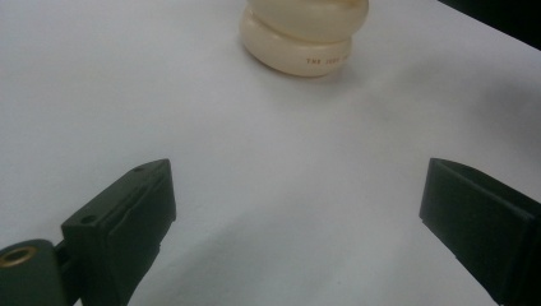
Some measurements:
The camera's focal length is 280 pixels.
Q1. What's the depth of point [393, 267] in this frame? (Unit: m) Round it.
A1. The depth is 0.15 meters.

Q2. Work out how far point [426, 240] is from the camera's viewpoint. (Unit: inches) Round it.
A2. The depth is 6 inches.

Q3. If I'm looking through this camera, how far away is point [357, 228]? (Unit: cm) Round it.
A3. 16 centimeters, roughly.

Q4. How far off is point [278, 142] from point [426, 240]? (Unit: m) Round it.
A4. Approximately 0.11 meters.

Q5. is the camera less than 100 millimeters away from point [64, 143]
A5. No.

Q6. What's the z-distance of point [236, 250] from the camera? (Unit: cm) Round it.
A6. Roughly 13 centimeters.

